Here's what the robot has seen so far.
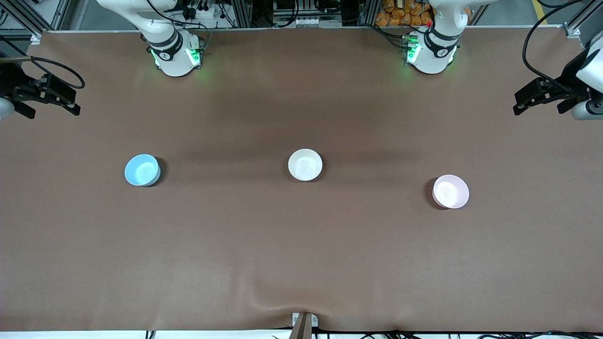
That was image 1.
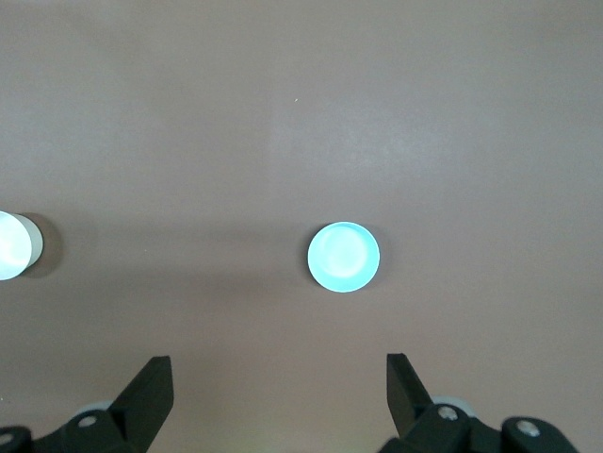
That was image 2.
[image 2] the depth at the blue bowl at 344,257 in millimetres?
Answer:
about 643 mm
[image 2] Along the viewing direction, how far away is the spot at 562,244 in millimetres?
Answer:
about 644 mm
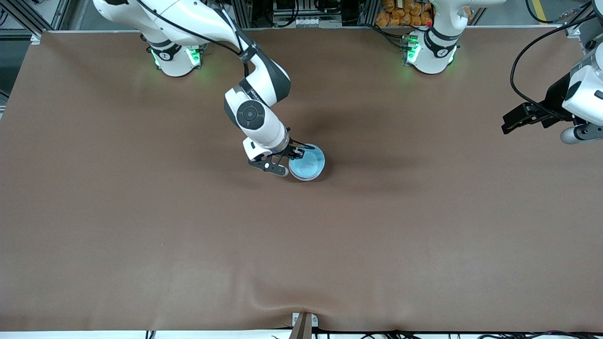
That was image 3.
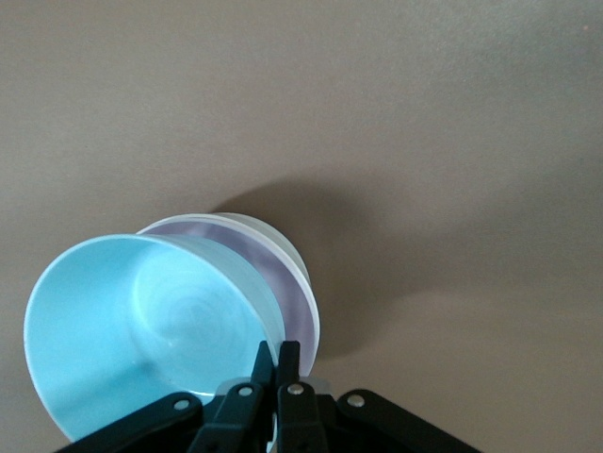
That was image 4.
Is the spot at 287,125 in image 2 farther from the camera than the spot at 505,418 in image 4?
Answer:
yes
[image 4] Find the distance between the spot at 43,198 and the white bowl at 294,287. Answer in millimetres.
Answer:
about 178 mm
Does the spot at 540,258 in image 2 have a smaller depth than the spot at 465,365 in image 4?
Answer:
no
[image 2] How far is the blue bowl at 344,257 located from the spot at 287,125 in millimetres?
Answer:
about 248 mm
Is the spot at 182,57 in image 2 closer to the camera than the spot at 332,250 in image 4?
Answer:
no
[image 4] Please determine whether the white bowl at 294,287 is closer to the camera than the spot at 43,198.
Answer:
yes
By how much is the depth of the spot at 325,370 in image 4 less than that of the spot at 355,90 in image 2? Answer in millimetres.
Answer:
378 mm
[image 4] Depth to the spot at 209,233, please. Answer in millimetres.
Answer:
about 204 mm
